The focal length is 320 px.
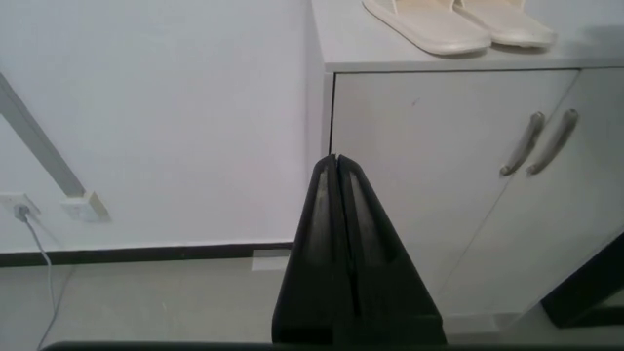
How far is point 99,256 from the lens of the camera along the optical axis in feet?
2.595

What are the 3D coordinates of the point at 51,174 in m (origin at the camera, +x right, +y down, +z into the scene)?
(-0.483, -0.014, 0.589)

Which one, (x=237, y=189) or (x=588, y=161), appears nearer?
(x=588, y=161)

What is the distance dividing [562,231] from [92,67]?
0.736 meters

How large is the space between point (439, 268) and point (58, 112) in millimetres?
672

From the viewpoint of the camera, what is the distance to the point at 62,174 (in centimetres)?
59.9

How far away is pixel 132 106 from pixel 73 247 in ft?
1.537

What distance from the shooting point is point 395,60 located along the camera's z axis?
0.246m

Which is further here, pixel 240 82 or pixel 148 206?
pixel 148 206

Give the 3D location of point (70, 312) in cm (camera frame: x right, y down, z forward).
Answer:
(-55.8, 30.7, 73.7)

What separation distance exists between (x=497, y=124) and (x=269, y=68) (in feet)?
1.100

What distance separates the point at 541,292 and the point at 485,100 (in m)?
0.505

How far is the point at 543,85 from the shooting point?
10.87 inches

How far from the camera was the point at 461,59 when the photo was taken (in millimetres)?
252

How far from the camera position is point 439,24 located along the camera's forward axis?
27.1cm

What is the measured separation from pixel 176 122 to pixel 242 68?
0.156 metres

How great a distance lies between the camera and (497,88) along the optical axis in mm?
273

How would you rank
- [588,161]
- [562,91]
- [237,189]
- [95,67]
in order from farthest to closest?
[237,189] > [95,67] > [588,161] > [562,91]

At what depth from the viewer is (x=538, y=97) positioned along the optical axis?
11.24 inches

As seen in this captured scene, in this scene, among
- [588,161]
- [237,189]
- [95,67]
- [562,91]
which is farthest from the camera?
[237,189]

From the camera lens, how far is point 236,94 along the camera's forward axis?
52.3cm

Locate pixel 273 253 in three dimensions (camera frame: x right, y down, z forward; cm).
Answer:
(-9.4, 19.2, 83.8)

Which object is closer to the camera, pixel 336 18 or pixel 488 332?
pixel 336 18
